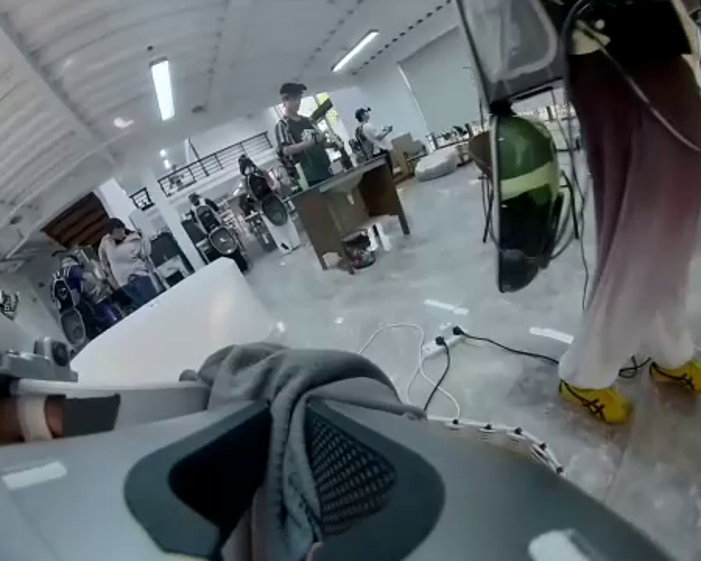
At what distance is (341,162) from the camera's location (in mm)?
1777

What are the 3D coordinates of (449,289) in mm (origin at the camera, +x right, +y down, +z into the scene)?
(537, 44, 1290)

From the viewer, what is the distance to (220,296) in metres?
1.37

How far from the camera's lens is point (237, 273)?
4.757 feet

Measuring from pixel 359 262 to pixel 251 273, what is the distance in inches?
85.37

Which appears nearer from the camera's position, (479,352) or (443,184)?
(479,352)

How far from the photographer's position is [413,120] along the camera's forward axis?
182.17 inches

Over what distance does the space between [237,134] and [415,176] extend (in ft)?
13.03

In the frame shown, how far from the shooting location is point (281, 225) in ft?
10.85

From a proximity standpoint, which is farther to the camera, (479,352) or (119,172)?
(119,172)

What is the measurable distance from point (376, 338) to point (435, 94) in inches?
201.94

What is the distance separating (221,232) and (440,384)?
11.294ft

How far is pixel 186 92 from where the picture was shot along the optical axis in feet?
7.51

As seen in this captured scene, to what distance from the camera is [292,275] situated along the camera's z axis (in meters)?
2.53

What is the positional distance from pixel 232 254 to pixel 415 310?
299.6cm

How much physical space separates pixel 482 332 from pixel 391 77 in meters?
5.58

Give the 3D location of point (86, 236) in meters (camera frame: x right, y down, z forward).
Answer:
(-5.072, -0.972, 2.800)

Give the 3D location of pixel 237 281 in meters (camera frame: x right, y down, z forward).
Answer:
(-0.740, 0.002, 1.436)

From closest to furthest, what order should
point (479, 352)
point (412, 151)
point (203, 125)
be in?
point (479, 352) < point (203, 125) < point (412, 151)

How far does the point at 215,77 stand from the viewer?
2375mm

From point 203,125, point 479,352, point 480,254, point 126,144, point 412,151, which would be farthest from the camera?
point 412,151

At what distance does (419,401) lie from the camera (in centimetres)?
78.1
